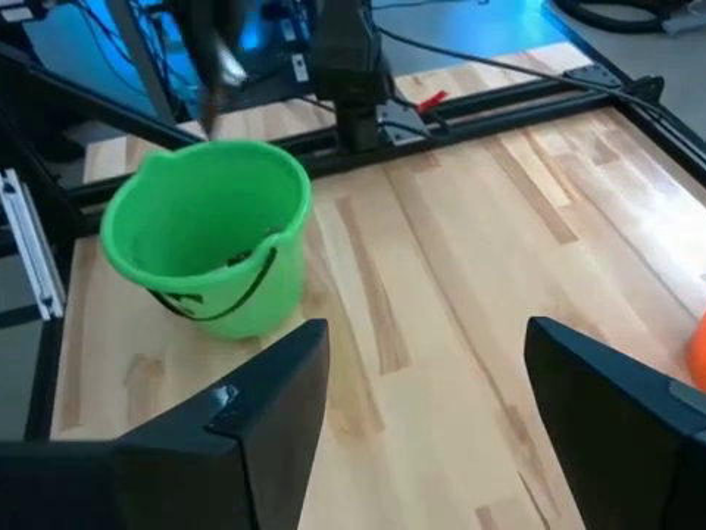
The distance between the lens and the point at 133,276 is 357mm.
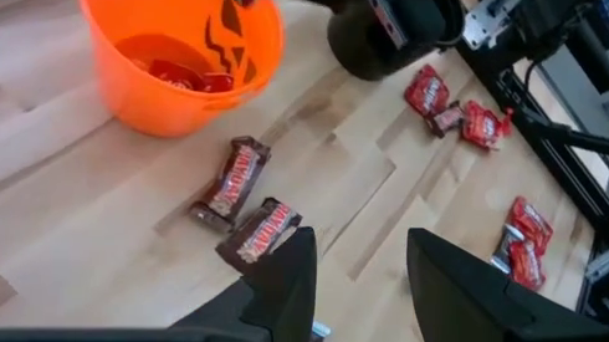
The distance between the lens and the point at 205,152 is 390mm.
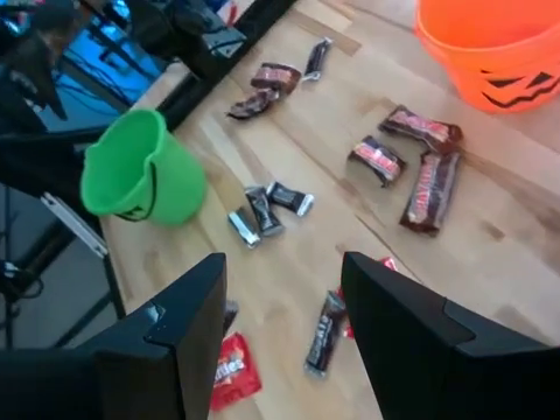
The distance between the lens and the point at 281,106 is 585mm.
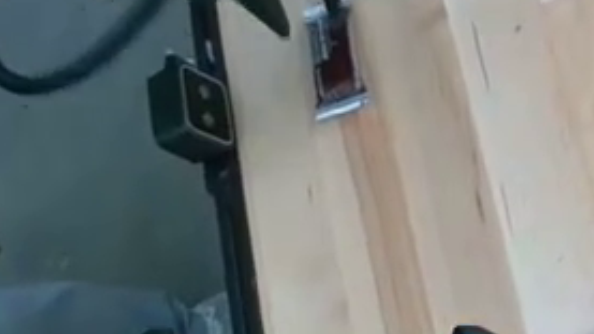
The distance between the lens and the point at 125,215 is 1565mm.
